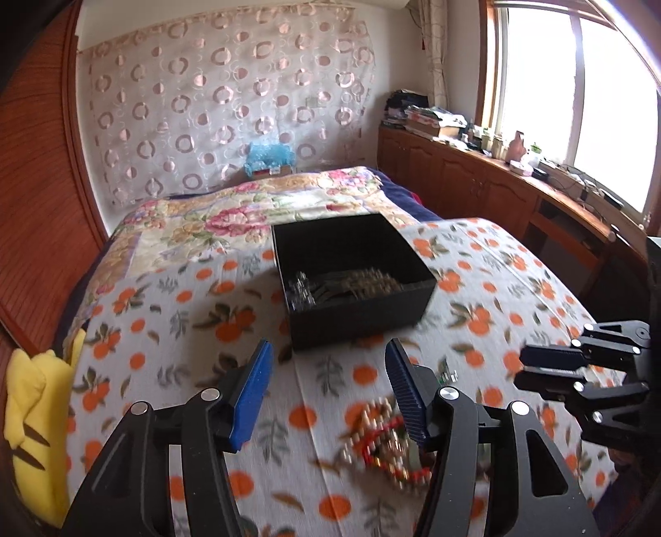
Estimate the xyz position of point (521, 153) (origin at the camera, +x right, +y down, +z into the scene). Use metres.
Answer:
(1.129, -0.754, 1.039)

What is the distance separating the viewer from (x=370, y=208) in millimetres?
1075

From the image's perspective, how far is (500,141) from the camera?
1.17m

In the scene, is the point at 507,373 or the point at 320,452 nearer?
the point at 320,452

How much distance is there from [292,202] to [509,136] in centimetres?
165.5

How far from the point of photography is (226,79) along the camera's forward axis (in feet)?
4.19

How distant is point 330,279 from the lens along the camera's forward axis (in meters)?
0.28

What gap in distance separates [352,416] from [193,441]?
145 mm

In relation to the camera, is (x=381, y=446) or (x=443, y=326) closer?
(x=381, y=446)

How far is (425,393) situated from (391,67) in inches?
95.75

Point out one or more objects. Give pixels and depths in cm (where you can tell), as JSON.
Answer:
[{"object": "yellow plush toy", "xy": [37, 413]}, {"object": "red cord", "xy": [384, 446]}, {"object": "black open box", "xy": [355, 285], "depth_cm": 25.0}, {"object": "floral quilt", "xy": [248, 207], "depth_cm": 108.1}]

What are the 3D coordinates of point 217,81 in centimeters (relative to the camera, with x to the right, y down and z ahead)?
(-80.3, -142.0, 125.6)

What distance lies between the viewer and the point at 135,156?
1.32m

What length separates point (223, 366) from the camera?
19.8cm

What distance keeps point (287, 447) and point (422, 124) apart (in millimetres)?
1942

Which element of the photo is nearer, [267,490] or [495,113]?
[267,490]

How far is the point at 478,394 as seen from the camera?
0.585 ft

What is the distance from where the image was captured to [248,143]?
5.527 feet
